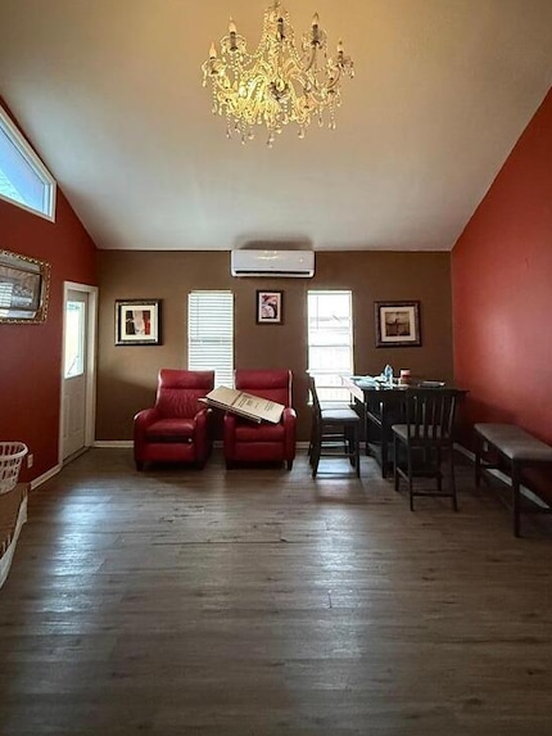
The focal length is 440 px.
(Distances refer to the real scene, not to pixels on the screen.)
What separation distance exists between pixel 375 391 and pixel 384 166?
231 cm

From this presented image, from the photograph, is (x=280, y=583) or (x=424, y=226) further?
(x=424, y=226)

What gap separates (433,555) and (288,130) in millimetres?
3691

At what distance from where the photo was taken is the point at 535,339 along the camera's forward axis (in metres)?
3.88

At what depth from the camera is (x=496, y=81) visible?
3.31m

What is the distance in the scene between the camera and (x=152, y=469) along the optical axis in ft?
16.5

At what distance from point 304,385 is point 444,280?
238cm

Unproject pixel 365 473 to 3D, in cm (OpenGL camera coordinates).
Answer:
(95, -107, -491)

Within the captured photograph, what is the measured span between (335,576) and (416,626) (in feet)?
1.90

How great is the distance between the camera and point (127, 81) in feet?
11.1

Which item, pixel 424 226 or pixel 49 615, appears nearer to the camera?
pixel 49 615

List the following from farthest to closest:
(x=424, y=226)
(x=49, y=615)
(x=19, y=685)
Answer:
(x=424, y=226) → (x=49, y=615) → (x=19, y=685)

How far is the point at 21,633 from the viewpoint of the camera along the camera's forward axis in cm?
246

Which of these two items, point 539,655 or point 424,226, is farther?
point 424,226

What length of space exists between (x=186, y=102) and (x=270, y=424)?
11.0 ft

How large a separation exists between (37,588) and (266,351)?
366 centimetres

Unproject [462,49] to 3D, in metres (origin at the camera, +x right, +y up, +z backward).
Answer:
(1.47, 2.51, -3.08)

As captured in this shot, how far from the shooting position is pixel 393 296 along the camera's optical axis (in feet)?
19.2

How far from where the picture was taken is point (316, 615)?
2.59m

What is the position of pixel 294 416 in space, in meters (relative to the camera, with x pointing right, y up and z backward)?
(0.21, -0.50, -5.08)

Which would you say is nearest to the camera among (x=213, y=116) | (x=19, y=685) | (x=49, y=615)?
(x=19, y=685)

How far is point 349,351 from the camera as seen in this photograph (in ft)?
19.5

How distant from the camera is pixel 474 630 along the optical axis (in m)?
2.46
